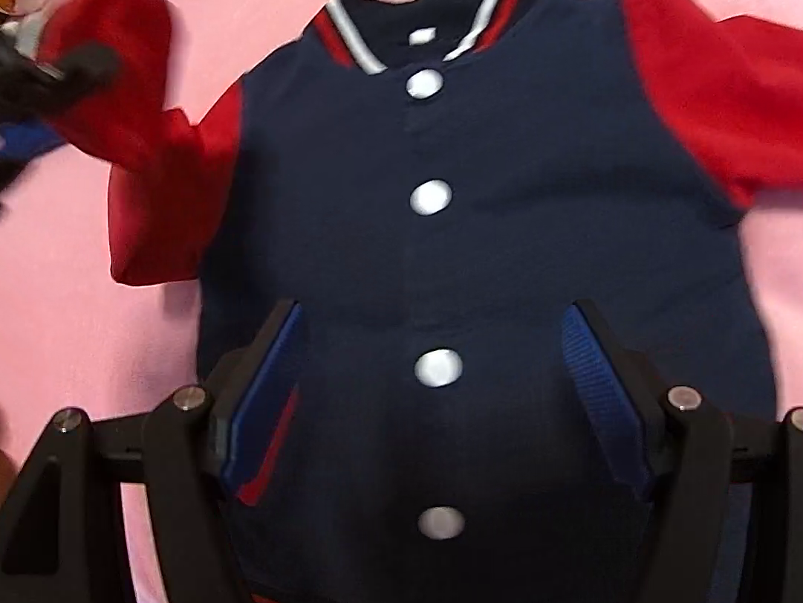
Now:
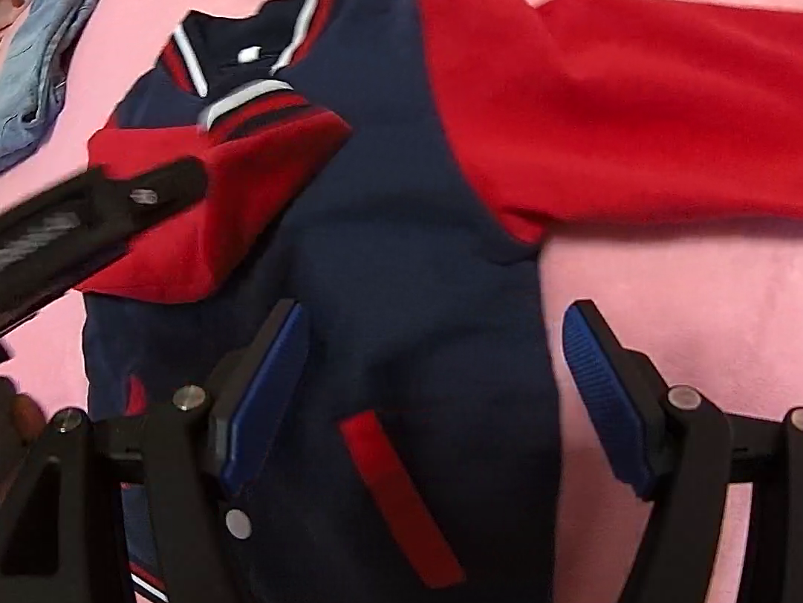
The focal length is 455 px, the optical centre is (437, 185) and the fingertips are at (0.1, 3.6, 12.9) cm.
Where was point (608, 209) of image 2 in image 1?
[799, 181]
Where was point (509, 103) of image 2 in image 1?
[714, 98]
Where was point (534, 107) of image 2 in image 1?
[734, 103]
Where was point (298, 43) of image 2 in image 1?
[480, 30]
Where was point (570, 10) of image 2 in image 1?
[744, 31]
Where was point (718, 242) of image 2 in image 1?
out of view
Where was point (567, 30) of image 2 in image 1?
[746, 47]
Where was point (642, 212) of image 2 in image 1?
out of view
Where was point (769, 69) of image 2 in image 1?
out of view
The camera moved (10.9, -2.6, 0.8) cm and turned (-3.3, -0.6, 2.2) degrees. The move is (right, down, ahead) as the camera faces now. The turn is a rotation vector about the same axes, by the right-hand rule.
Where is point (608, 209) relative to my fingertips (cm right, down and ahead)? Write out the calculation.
Match in image 1: (799, 181)
Lens distortion: too large to triangulate
Depth: about 15.1 cm
Right of the camera: about 5.9 cm
Down from the camera: about 0.8 cm
Offset = (right, down, depth) - fingertips = (5.9, 0.8, 15.1) - (0.1, 3.6, 12.9) = (5.8, -2.8, 2.2) cm
Between the fingers? no
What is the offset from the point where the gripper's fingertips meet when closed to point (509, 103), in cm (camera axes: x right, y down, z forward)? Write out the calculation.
Match in image 1: (714, 98)
Lens distortion: too large to triangulate
Depth: about 18.0 cm
Right of the camera = (x - centre x) * depth / focal length = (509 - 437) * 18.0 / 455 = 2.8 cm
Down from the camera = (y - centre y) * depth / focal length = (103 - 185) * 18.0 / 455 = -3.2 cm
Offset = (right, down, depth) - fingertips = (2.8, -3.2, 18.0) - (0.1, 3.6, 12.9) = (2.7, -6.8, 5.1) cm
Between the fingers? no
